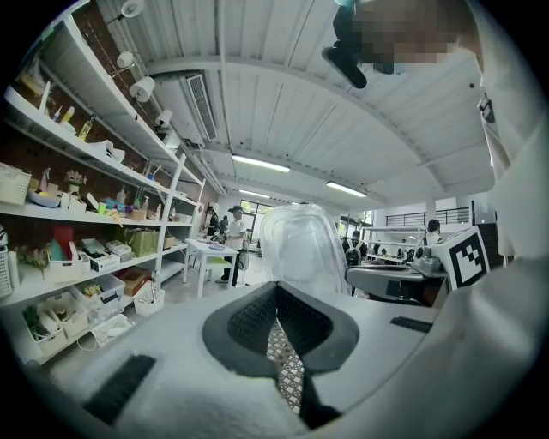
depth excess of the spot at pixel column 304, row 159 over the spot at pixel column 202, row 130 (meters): 0.9
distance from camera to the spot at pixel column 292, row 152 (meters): 2.6
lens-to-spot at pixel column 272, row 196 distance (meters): 4.9
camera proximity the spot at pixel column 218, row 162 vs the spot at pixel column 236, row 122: spot at pixel column 236, row 122
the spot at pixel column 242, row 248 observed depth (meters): 2.3
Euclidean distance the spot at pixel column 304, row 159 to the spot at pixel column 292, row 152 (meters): 0.3
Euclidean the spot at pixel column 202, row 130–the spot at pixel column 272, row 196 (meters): 3.4
